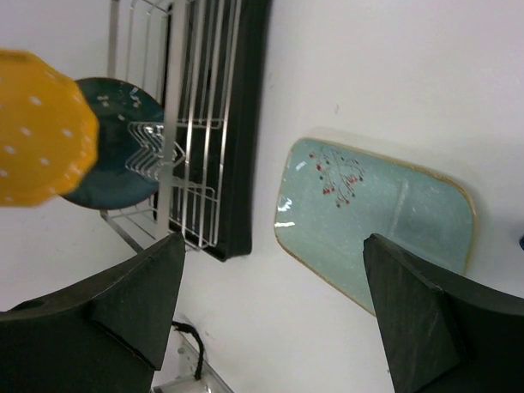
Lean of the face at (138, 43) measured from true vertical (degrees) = 5
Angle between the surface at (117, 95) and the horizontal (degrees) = 70
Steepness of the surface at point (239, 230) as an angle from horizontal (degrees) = 75
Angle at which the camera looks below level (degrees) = 36
